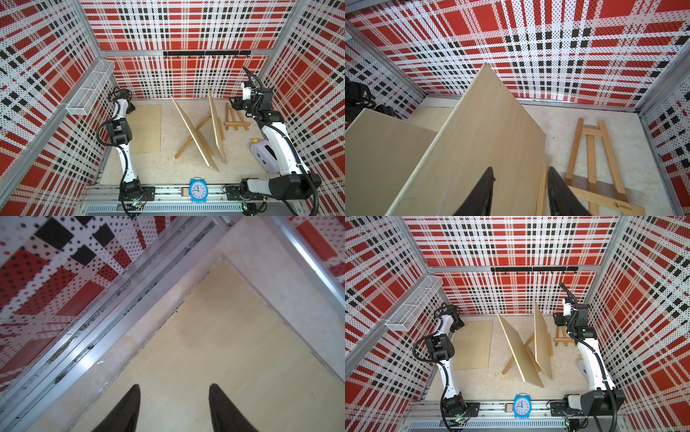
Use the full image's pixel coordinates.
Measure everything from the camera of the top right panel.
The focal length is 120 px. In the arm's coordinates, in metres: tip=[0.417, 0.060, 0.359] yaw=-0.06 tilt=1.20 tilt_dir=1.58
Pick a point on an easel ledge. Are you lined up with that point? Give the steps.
Easel ledge: at (542, 186)
Going straight down, the gripper lands at: (538, 208)
Gap right in the picture ≈ 0.015 m
Gap up in the picture ≈ 0.043 m
Picture right, in the arm's axes = (cos(yaw), sin(yaw)) = (cos(-0.06), sin(-0.06)) = (0.998, -0.060)
Picture up, in the arm's axes = (-sin(yaw), cos(yaw)) = (0.060, 0.998)
Move = gap right · picture right + gap up · picture up = 0.015 · (0.998, -0.060) + 0.043 · (0.060, 0.998) = (0.018, 0.042) m
Goal = tip + move = (0.417, 0.060) + (0.018, 0.042) = (0.435, 0.102) m
Length of the move = √(0.018² + 0.042²) = 0.046 m
Lined up (within 0.02 m)? 0.046 ≥ 0.02, so no
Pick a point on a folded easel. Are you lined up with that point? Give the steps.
Folded easel: at (593, 149)
Going straight down, the gripper lands at: (538, 208)
Gap right in the picture ≈ 0.195 m
Gap up in the picture ≈ 0.143 m
Picture right, in the arm's axes = (cos(yaw), sin(yaw)) = (cos(-0.06), sin(-0.06)) = (0.998, -0.060)
Picture up, in the arm's axes = (-sin(yaw), cos(yaw)) = (0.060, 0.998)
Move = gap right · picture right + gap up · picture up = 0.195 · (0.998, -0.060) + 0.143 · (0.060, 0.998) = (0.203, 0.131) m
Goal = tip + move = (0.417, 0.060) + (0.203, 0.131) = (0.620, 0.191) m
Length of the move = √(0.203² + 0.131²) = 0.242 m
Lined up (within 0.02 m)? 0.242 ≥ 0.02, so no
